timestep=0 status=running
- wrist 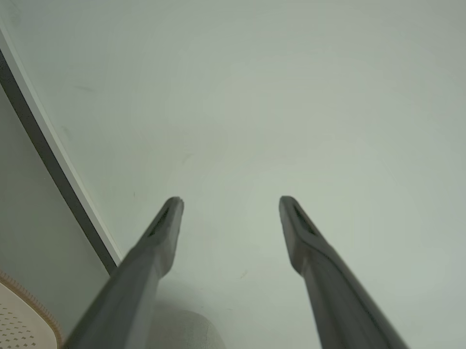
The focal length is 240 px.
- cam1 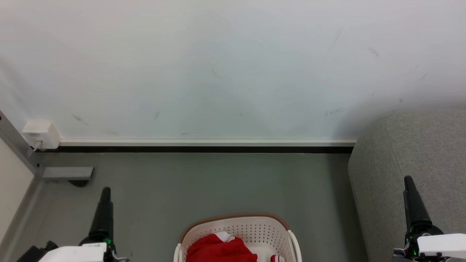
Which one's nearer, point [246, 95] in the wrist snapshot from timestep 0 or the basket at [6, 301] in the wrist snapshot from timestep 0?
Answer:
Should be the basket at [6, 301] in the wrist snapshot from timestep 0.
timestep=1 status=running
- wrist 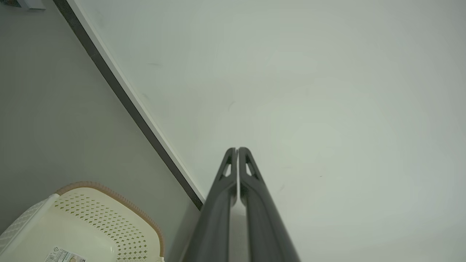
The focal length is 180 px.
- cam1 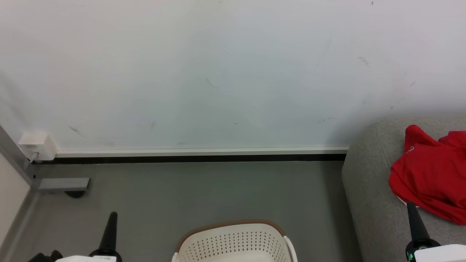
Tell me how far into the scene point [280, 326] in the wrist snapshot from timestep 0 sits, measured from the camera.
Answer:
Estimated at 867mm.
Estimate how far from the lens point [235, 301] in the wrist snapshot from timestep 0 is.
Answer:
Its depth is about 817mm.
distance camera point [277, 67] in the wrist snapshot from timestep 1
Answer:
I'd say 531mm.
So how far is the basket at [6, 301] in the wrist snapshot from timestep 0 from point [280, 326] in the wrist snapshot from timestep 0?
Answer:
Somewhere around 843mm.
